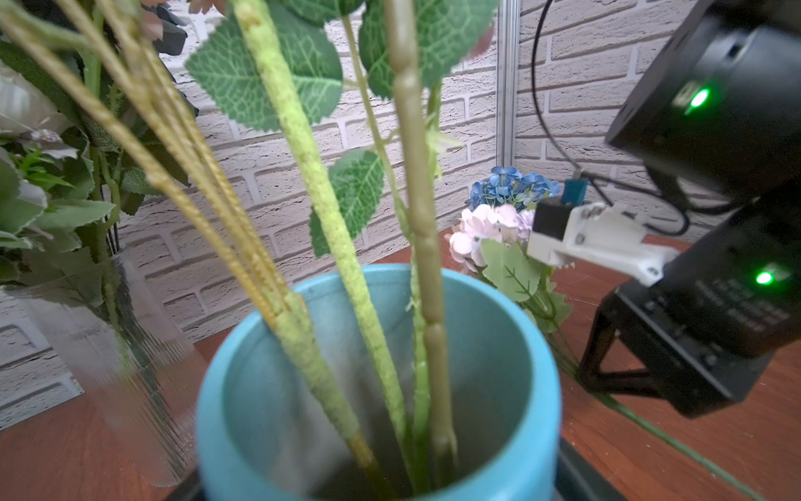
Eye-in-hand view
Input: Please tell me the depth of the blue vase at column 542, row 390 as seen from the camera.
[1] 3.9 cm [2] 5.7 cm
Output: 2
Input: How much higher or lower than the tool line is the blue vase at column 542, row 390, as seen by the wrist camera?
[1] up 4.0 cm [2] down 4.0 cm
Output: 1
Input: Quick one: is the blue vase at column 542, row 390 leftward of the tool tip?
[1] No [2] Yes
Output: 1
